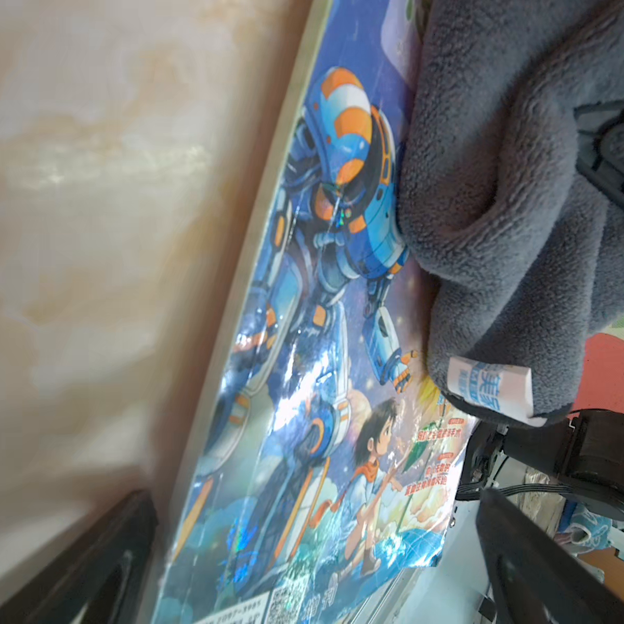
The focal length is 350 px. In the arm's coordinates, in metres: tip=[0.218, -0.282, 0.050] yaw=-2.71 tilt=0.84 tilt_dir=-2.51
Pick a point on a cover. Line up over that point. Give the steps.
Cover: pixel (310, 377)
Going straight down, the gripper lands at: (267, 464)
Offset right in the image ≈ 0.018 m
Offset up in the image ≈ 0.022 m
Image right, in the arm's axes = (cos(yaw), sin(yaw)) = (cos(-2.71), sin(-2.71)) = (-0.908, -0.418)
Image up, in the arm's axes = (-sin(yaw), cos(yaw)) = (0.418, -0.908)
Move = offset right × image right + offset up × image up = 0.018 × (-0.908, -0.418) + 0.022 × (0.418, -0.908) = (-0.007, -0.028) m
Goal = tip + move = (0.218, -0.282) + (-0.007, -0.028) = (0.211, -0.310) m
Length of the move = √((-0.007)² + (-0.028)²) = 0.029 m
Already lined up (within 0.02 m)? 0.029 ≥ 0.02, so no
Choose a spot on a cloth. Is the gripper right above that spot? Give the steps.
Cloth: pixel (524, 190)
Going straight down, the gripper lands at: (267, 464)
Offset right in the image ≈ 0.074 m
Offset up in the image ≈ 0.076 m
Image right, in the arm's axes = (cos(yaw), sin(yaw)) = (cos(-2.71), sin(-2.71)) = (-0.908, -0.418)
Image up, in the arm's axes = (-sin(yaw), cos(yaw)) = (0.418, -0.908)
Move = offset right × image right + offset up × image up = 0.074 × (-0.908, -0.418) + 0.076 × (0.418, -0.908) = (-0.035, -0.100) m
Goal = tip + move = (0.218, -0.282) + (-0.035, -0.100) = (0.183, -0.382) m
Length of the move = √((-0.035)² + (-0.100)²) = 0.106 m
Lined up (within 0.02 m)? 0.106 ≥ 0.02, so no
